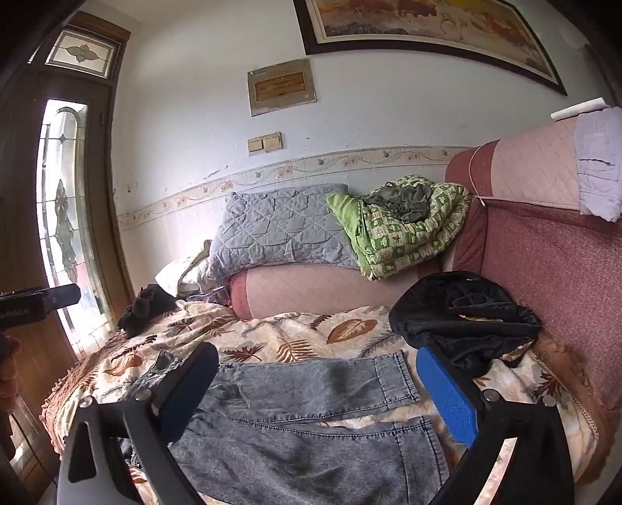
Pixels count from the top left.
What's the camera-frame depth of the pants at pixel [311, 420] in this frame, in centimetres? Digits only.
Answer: 35.9
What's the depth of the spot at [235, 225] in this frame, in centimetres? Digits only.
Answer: 90.5
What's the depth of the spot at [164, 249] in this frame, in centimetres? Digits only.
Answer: 119.5
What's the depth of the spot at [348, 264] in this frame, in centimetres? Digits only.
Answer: 79.9
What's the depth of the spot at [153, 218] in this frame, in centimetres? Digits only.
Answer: 115.4
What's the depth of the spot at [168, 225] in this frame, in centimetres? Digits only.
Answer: 115.5
